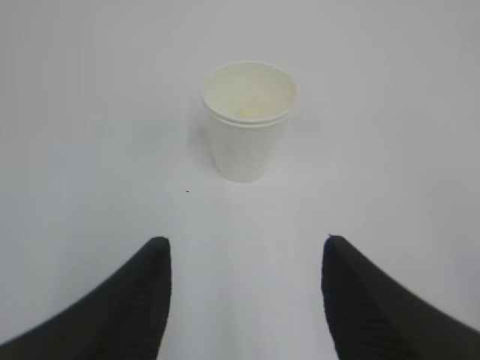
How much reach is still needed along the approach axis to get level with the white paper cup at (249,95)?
Estimated 22.1 cm.
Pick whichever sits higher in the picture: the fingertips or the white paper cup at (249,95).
In the picture, the white paper cup at (249,95) appears higher than the fingertips.
